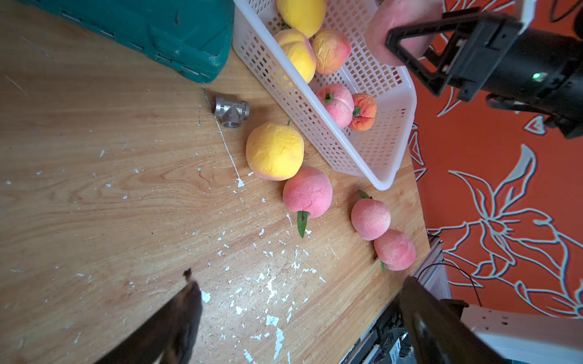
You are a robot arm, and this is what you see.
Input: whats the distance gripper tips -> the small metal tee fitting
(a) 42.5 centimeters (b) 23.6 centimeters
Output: (b)
